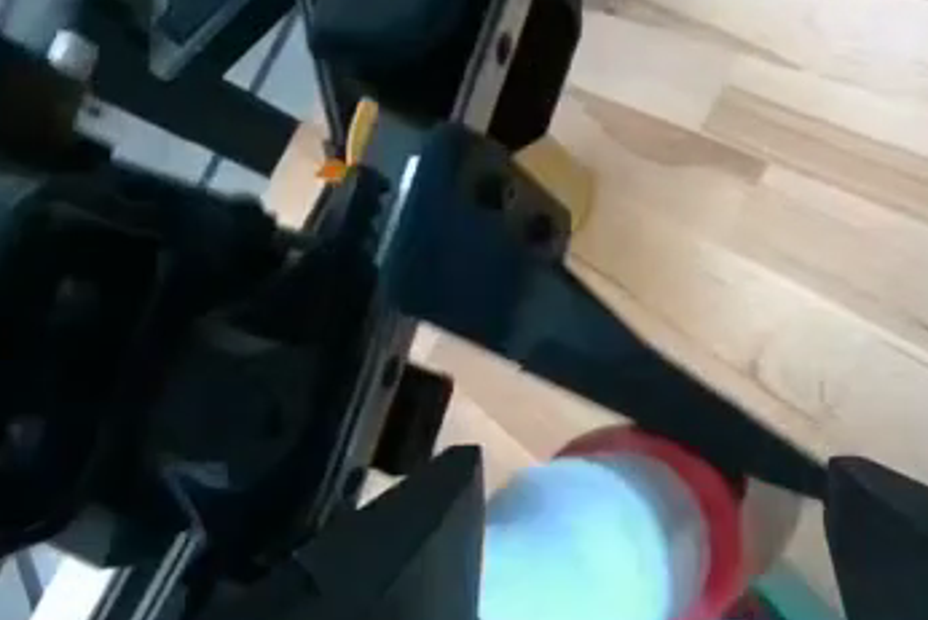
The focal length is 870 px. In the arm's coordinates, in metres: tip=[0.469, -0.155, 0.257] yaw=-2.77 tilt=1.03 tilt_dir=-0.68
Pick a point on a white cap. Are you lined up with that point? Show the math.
White cap: pixel (575, 567)
Where the gripper would land, going straight down: (658, 487)
Error right in the picture ~ -0.009 m
Error up in the picture ~ -0.009 m
Picture right, in the arm's axes = (cos(yaw), sin(yaw)) = (cos(-2.77), sin(-2.77)) = (-0.932, -0.363)
Picture up, in the arm's axes = (-sin(yaw), cos(yaw)) = (0.363, -0.932)
Move = error right * picture right + error up * picture up = -0.009 * (-0.932, -0.363) + (-0.009) * (0.363, -0.932) = (0.005, 0.012) m
Goal = tip + move = (0.469, -0.155) + (0.005, 0.012) = (0.474, -0.143) m
Distance to move = sqrt(0.005**2 + 0.012**2) = 0.013 m
Lined up (within 0.02 m)? 0.013 < 0.02, so yes
